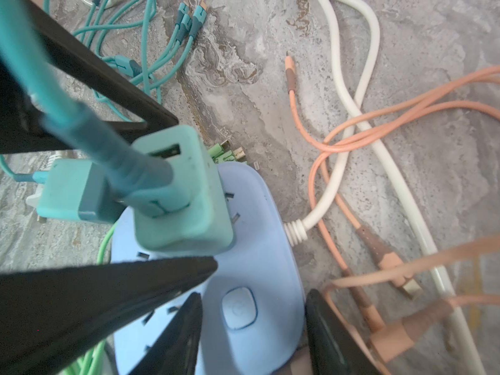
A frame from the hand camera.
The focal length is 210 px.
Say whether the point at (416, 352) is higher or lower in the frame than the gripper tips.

Lower.

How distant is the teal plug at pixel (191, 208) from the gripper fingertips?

Approximately 2.2 inches.

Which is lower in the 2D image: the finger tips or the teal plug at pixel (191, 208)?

The finger tips.

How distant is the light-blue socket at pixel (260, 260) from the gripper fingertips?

Approximately 0.7 inches.

